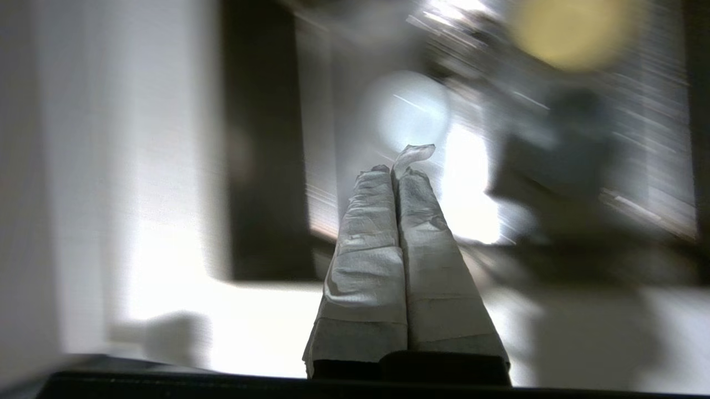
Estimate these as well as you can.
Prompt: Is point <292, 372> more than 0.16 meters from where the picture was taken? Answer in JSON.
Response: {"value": true}

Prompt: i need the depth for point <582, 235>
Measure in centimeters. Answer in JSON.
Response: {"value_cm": 45.0}

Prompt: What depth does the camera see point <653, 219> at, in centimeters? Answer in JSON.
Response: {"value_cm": 43.1}

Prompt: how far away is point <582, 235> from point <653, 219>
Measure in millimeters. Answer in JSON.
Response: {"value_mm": 82}

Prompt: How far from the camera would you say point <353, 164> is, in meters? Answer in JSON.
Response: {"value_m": 0.541}

